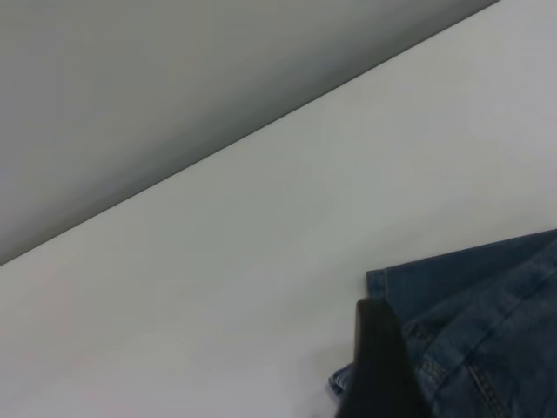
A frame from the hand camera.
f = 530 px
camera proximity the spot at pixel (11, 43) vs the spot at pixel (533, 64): the spot at pixel (11, 43)
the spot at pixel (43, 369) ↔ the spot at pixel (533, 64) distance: 57 centimetres
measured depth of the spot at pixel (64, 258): 57 centimetres
